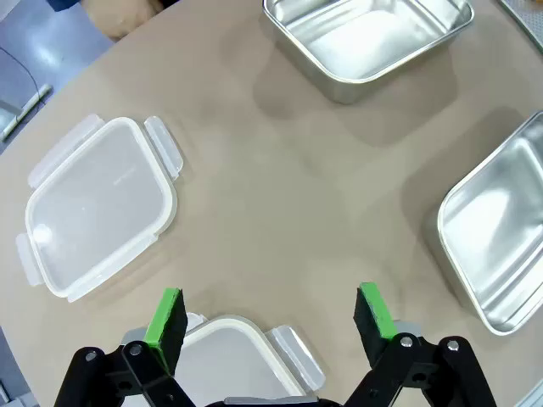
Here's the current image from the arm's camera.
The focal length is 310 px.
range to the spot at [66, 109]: 29.5 centimetres
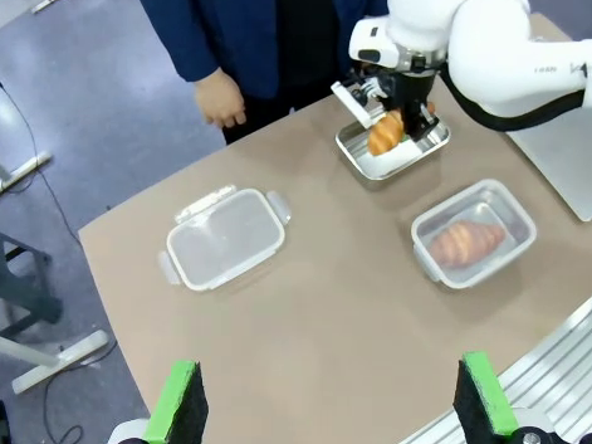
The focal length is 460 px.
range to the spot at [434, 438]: 71.6 centimetres
